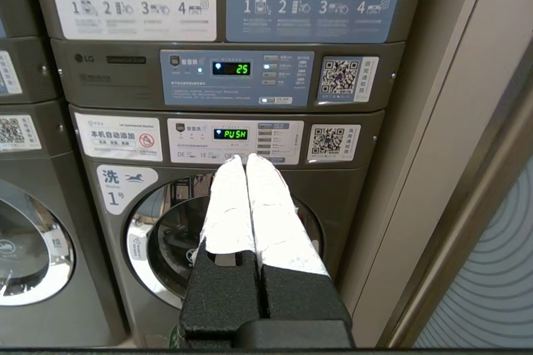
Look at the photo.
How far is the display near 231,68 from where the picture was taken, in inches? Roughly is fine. ~24 inches
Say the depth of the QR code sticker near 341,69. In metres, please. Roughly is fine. ~0.60 metres
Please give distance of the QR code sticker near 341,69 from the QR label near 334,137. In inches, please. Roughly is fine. ~6 inches
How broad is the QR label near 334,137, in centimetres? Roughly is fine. ~10 centimetres
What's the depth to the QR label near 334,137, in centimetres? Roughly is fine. ~69 centimetres
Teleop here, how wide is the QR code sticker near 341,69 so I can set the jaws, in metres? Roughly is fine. ~0.07 metres
